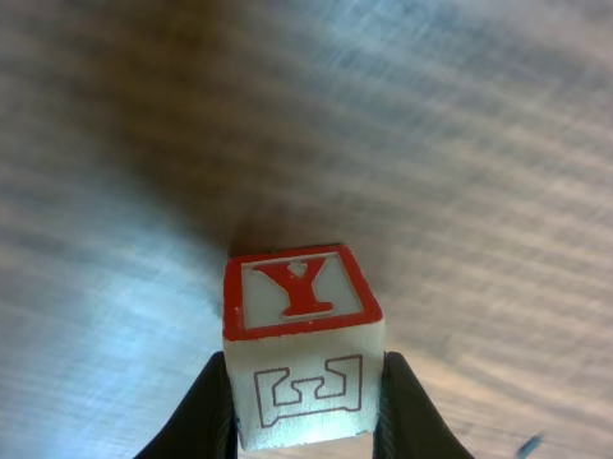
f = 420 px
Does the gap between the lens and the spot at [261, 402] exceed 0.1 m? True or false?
false

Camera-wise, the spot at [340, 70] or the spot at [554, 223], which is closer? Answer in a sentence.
The nearer one is the spot at [340, 70].

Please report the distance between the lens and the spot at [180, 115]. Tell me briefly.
Roughly 0.082 m.

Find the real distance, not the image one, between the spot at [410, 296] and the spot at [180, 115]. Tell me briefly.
0.074 m

